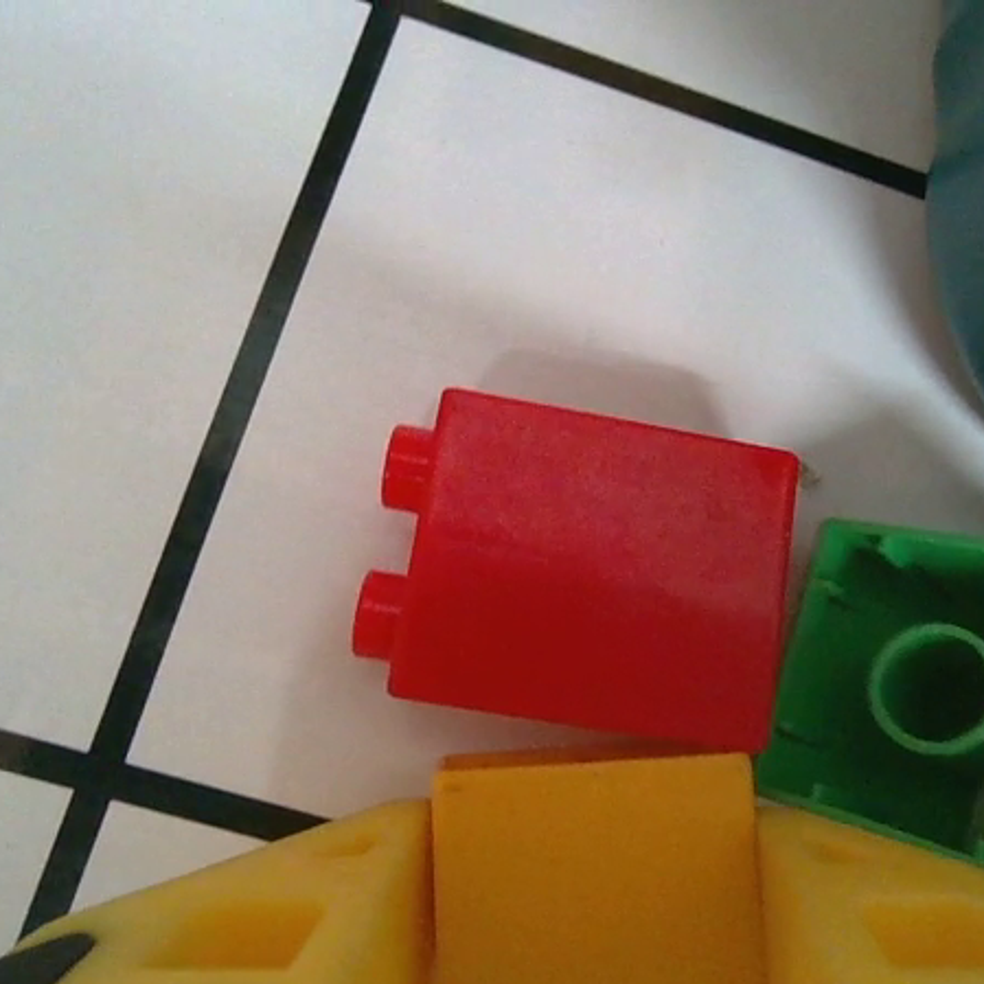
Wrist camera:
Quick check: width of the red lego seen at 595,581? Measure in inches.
Roughly 1.5 in.
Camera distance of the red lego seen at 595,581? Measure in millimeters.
Roughly 87 mm.
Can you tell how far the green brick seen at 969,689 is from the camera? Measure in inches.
Roughly 3.8 in.
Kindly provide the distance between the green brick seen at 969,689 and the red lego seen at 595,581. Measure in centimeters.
Roughly 4.5 cm.
